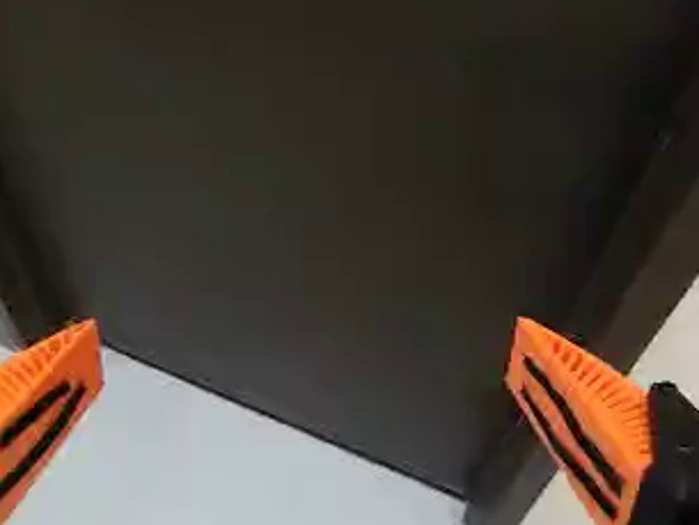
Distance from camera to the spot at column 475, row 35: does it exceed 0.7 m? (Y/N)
N
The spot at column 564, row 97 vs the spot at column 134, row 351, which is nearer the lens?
the spot at column 564, row 97
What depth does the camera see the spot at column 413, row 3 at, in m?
0.462 m
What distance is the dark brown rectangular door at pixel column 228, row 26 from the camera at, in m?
0.529 m
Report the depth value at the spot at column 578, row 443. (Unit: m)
0.153 m
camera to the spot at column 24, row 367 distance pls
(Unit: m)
0.144 m
